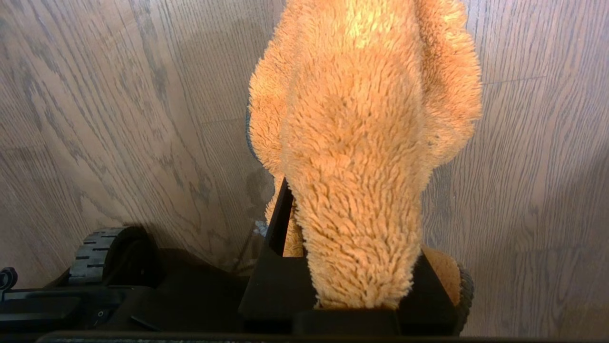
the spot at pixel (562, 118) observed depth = 456mm
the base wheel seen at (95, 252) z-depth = 447mm
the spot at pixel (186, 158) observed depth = 488mm
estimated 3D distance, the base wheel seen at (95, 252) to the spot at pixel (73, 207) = 141mm
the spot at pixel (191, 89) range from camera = 443mm
